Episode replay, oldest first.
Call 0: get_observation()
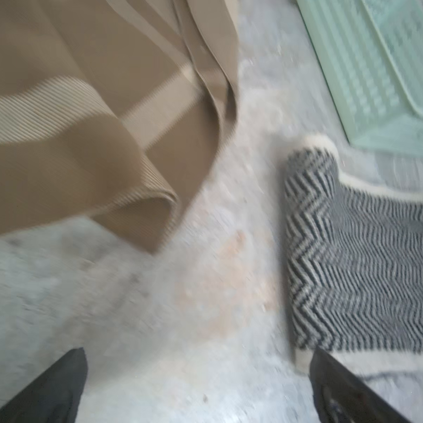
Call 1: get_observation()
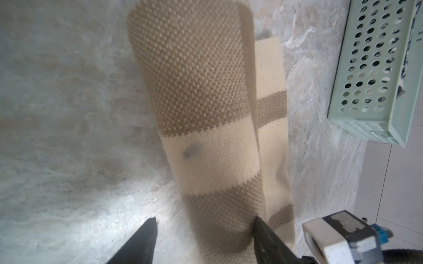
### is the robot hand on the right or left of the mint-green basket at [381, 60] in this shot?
left

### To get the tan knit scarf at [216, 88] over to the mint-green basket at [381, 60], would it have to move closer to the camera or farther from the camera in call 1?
farther

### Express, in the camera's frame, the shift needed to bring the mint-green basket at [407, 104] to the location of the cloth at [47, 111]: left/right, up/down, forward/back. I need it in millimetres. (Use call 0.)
353 to the left / 59 down / 124 back

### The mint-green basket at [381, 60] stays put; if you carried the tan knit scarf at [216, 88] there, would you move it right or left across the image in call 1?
right

